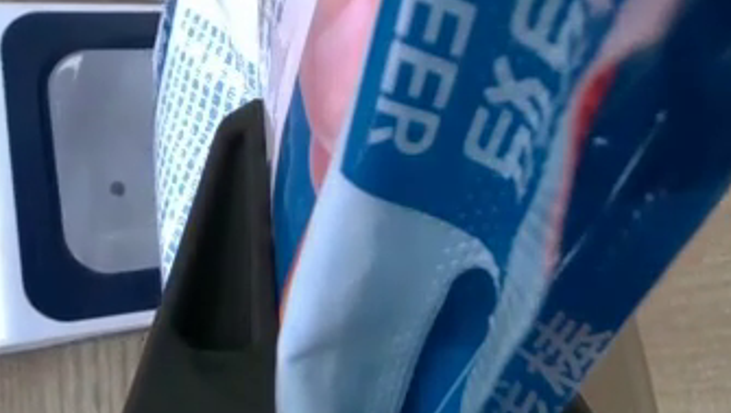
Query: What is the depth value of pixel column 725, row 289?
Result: 0.327 meters
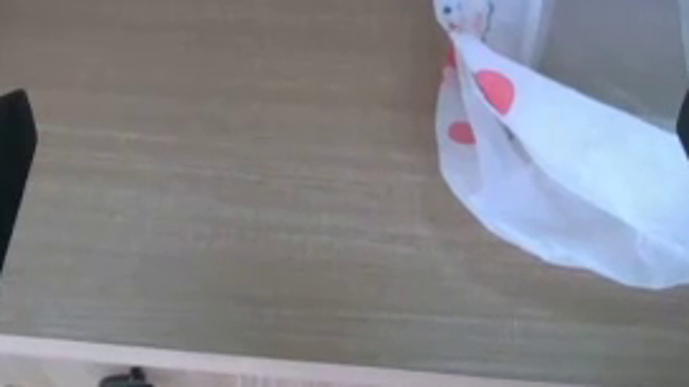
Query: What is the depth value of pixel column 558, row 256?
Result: 0.418 meters
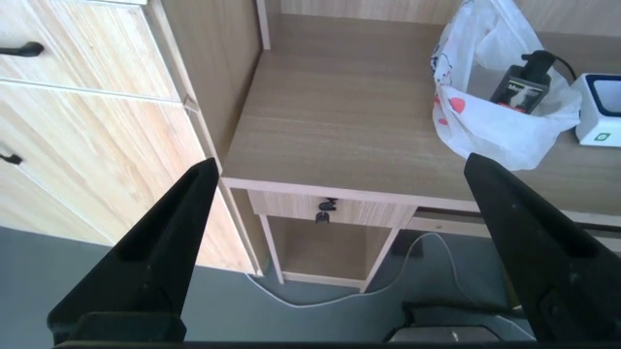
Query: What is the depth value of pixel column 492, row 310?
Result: 1.014 meters
